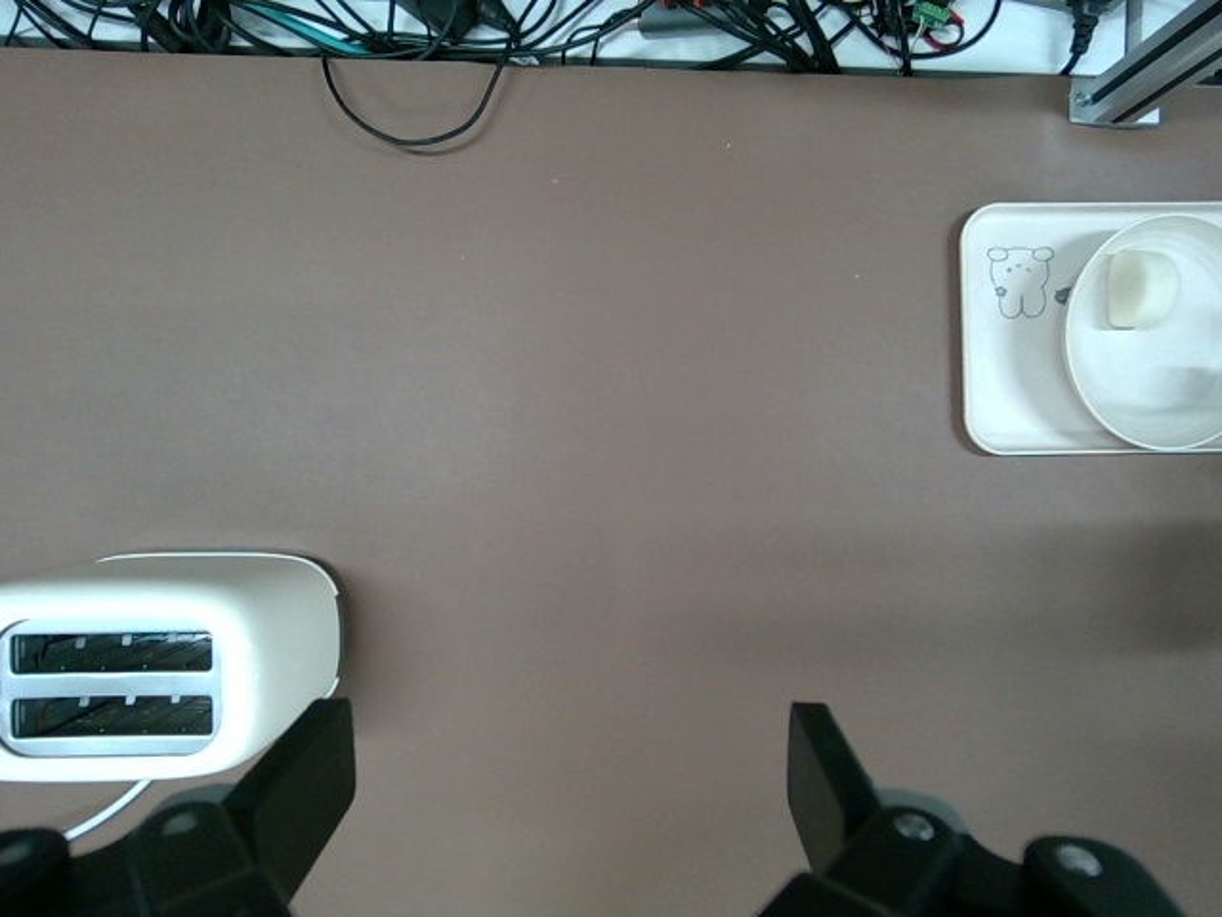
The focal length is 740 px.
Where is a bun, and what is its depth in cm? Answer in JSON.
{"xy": [1144, 291], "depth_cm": 64.0}
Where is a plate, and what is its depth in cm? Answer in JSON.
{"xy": [1144, 411], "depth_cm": 65.8}
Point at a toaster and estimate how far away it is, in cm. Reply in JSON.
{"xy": [172, 648], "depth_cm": 51.8}
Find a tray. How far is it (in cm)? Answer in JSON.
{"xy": [1012, 411], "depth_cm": 65.7}
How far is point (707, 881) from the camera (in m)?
0.649
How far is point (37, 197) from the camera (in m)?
0.641
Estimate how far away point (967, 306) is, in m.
0.658
